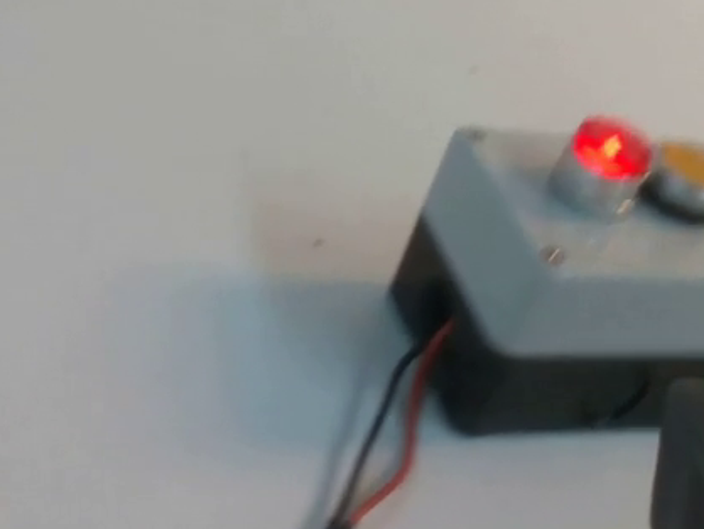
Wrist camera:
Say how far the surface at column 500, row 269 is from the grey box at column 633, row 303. 4.0 centimetres or so.
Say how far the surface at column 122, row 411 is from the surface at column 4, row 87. 17.9 centimetres or so.
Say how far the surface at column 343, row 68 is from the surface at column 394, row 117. 4.4 centimetres or so.
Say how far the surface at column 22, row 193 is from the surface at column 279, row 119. 12.5 centimetres or so.
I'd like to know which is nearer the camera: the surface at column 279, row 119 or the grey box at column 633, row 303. The grey box at column 633, row 303 is the nearer one.
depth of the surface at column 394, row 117 About 47.0 centimetres.
